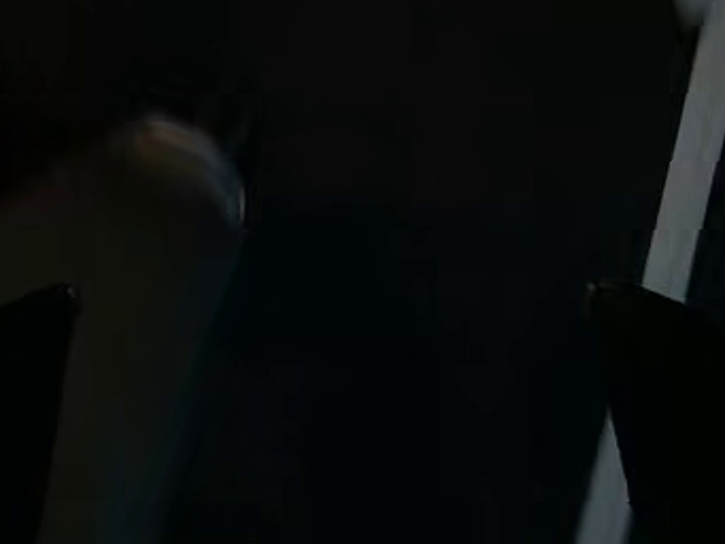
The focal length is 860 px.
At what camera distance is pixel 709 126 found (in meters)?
0.605

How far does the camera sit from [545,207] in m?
0.607

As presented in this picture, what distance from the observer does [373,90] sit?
574 millimetres

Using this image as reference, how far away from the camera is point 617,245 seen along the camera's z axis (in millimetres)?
613

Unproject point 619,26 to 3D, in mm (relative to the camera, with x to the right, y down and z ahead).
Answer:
(172, -166, 591)

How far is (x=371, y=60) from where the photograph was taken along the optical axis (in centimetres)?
57.2

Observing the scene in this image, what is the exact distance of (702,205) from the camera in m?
0.613

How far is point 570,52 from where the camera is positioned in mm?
592

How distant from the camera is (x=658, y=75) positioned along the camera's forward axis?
0.598 m

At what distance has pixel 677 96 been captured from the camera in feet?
1.972
